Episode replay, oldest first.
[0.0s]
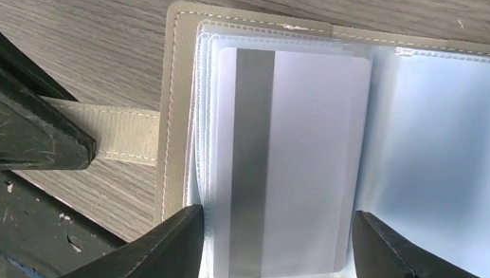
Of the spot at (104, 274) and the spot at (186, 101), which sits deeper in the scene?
spot at (186, 101)
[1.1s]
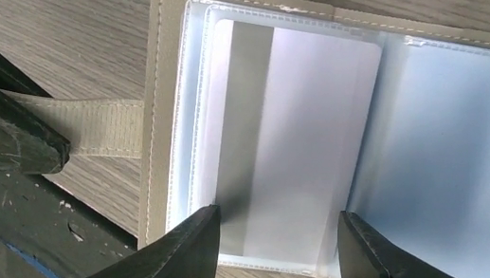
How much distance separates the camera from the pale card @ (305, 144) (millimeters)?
138
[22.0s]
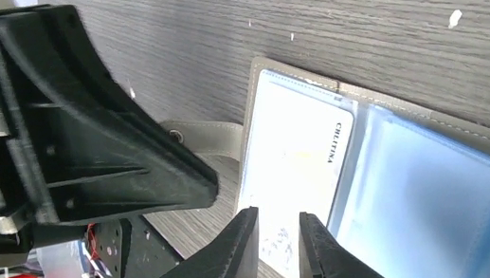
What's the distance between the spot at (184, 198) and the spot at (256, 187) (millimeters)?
38
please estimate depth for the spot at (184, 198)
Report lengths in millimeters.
213
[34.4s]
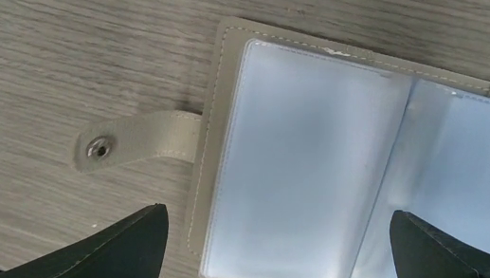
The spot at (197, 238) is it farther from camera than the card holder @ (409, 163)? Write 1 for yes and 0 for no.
1
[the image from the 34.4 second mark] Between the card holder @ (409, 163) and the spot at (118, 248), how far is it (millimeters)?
104
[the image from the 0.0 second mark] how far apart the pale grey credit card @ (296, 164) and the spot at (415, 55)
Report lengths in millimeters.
56
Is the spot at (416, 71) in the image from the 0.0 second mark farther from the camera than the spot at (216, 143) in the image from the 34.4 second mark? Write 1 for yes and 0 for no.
0
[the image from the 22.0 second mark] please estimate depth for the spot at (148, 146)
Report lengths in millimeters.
205
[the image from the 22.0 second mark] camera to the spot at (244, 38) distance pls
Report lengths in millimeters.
231
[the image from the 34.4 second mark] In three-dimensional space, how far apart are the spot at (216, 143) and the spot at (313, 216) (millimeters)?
50
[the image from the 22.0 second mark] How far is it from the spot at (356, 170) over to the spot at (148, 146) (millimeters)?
102
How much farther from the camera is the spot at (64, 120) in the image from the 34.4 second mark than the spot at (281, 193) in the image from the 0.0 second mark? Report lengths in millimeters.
50
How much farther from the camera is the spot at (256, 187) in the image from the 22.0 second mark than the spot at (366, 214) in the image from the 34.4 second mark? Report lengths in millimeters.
54
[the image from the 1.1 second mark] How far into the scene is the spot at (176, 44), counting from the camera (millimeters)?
135
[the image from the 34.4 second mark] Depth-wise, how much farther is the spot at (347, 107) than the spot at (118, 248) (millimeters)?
35
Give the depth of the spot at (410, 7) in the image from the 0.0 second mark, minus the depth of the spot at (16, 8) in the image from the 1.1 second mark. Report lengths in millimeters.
-97
